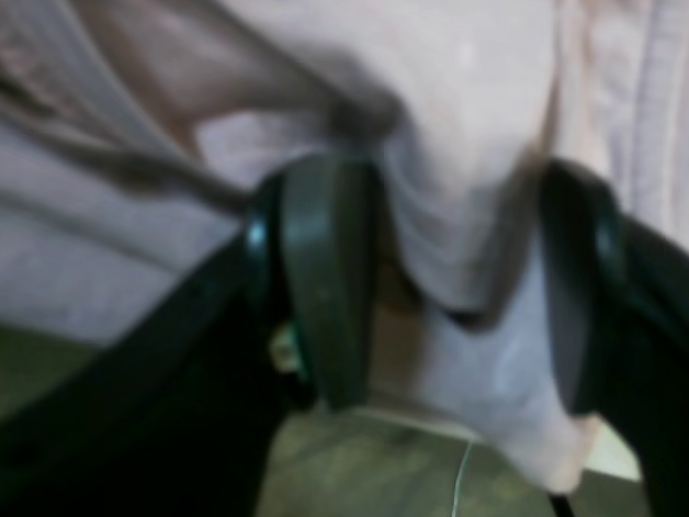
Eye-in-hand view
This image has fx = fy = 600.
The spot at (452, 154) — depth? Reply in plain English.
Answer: Relative to the camera, the spot at (452, 154) sits at a depth of 9.7cm.
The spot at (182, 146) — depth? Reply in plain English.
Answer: Relative to the camera, the spot at (182, 146) sits at a depth of 10.8cm.
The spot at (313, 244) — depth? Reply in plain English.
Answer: Relative to the camera, the spot at (313, 244) sits at a depth of 8.3cm.
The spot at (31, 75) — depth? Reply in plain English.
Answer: Relative to the camera, the spot at (31, 75) sits at a depth of 10.7cm.
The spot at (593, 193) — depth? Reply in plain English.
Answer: Relative to the camera, the spot at (593, 193) sits at a depth of 8.1cm.
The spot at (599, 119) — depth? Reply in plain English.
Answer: Relative to the camera, the spot at (599, 119) sits at a depth of 10.3cm.
